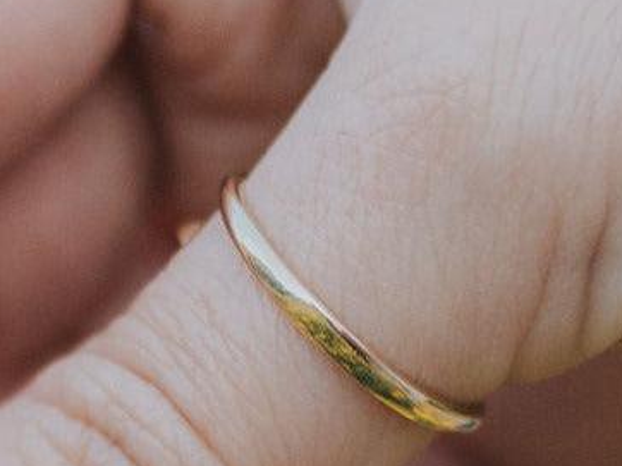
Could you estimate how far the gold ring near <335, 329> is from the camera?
About 0.211 m.
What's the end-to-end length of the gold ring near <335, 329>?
About 0.020 m.
